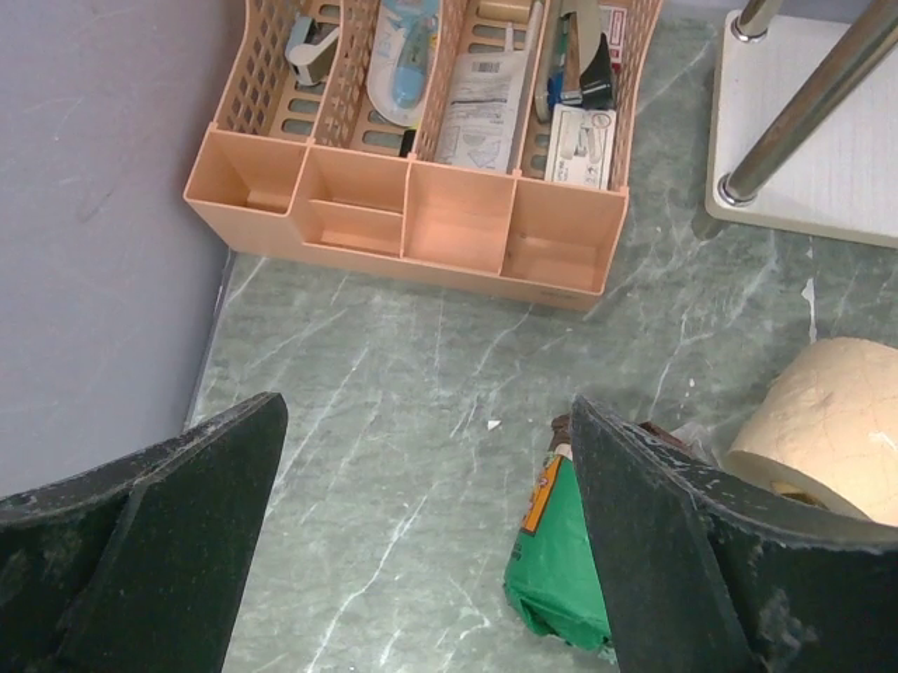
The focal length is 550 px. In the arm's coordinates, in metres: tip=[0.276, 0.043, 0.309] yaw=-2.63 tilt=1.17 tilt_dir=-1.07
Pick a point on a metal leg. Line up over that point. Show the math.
Metal leg: at (872, 38)
Where the gripper would land: (454, 477)
Offset right in the image: about 0.215 m
Offset up in the image: about 0.206 m
Image right, in the arm's axes = (cos(yaw), sin(yaw)) = (cos(-2.63), sin(-2.63)) = (-0.872, -0.490)
Image up, in the arm's axes = (-sin(yaw), cos(yaw)) = (0.490, -0.872)
Move = offset right * image right + offset up * image up = 0.215 * (-0.872, -0.490) + 0.206 * (0.490, -0.872) = (-0.087, -0.285) m
New position = tip + move = (0.276, 0.043) + (-0.087, -0.285) = (0.189, -0.242) m
Distance to move = sqrt((-0.087)^2 + (-0.285)^2) = 0.298 m
Lined up before moving (within 0.02 m)? 0.298 >= 0.02, so no
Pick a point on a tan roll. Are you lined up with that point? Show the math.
Tan roll: at (818, 445)
Where the gripper would land: (454, 477)
Offset right in the image: about 0.227 m
Offset up in the image: about 0.012 m
Image right, in the arm's axes = (cos(yaw), sin(yaw)) = (cos(-2.63), sin(-2.63)) = (-0.872, -0.490)
Image up, in the arm's axes = (-sin(yaw), cos(yaw)) = (0.490, -0.872)
Move = offset right * image right + offset up * image up = 0.227 * (-0.872, -0.490) + 0.012 * (0.490, -0.872) = (-0.192, -0.122) m
New position = tip + move = (0.276, 0.043) + (-0.192, -0.122) = (0.084, -0.079) m
Distance to move = sqrt((-0.192)^2 + (-0.122)^2) = 0.227 m
Lined up (within 0.02 m)? 0.227 >= 0.02, so no
